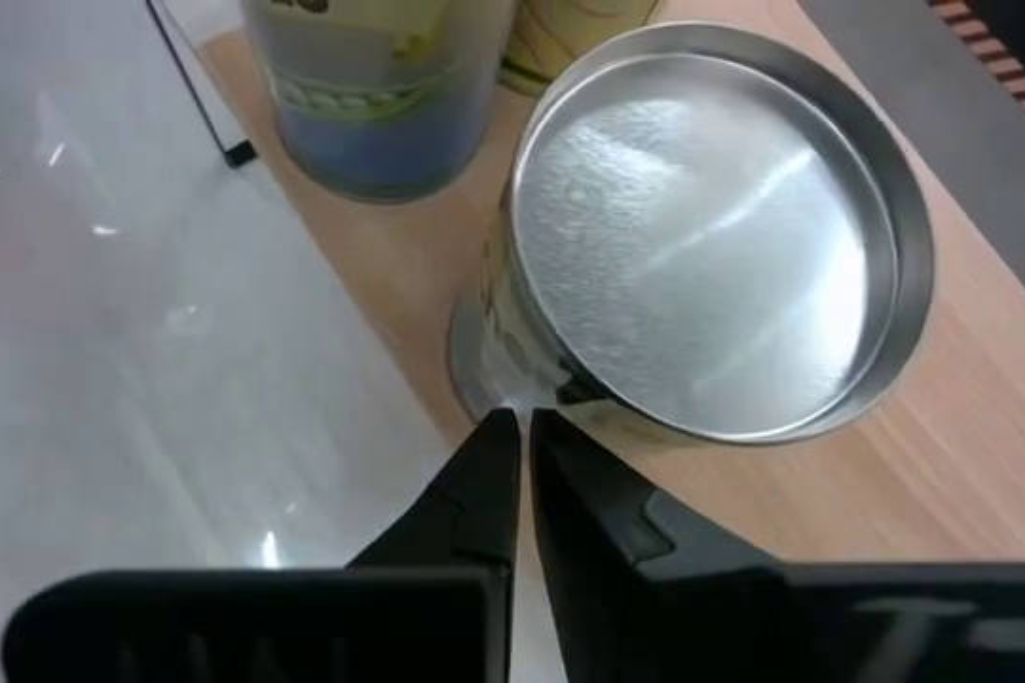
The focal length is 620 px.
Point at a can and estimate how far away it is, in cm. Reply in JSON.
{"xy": [697, 302], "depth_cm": 12.1}
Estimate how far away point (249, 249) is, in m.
0.333
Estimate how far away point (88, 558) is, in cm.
29.0
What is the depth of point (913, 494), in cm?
19.5
